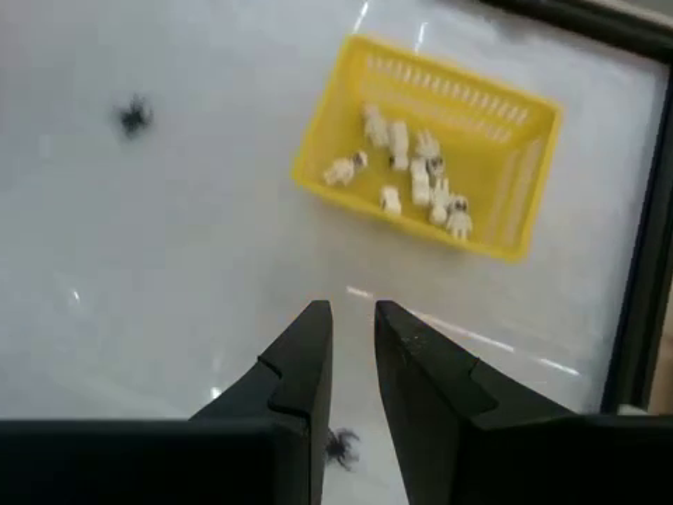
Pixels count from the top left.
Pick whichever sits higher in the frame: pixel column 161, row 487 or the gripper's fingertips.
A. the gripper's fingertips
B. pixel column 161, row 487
A
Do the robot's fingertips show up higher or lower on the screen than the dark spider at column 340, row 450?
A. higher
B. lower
A
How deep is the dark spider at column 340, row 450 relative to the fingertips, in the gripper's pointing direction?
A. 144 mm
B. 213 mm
A
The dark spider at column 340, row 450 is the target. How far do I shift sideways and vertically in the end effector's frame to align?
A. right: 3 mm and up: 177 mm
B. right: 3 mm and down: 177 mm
B
